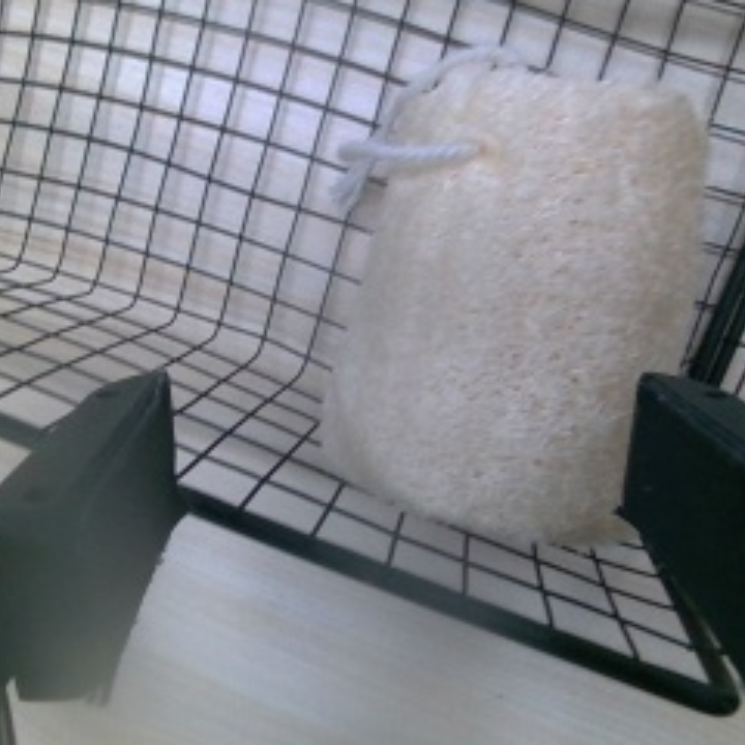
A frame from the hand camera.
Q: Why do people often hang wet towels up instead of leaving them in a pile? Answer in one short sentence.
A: Hanging them lets air reach them so they dry faster and don't start to smell.
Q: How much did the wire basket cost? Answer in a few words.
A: Can't tell from the photo.
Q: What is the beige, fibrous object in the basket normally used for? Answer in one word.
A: Scrubbing
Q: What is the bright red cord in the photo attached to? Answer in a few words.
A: The cord is whitish, not red.
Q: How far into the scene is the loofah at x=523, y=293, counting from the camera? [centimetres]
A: 11.0cm.
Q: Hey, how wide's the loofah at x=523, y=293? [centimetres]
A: 5.8cm.
